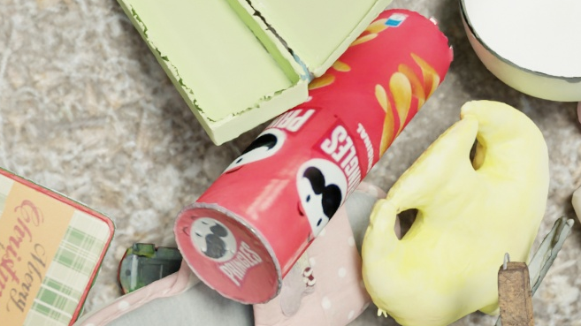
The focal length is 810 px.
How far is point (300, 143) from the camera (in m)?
0.48
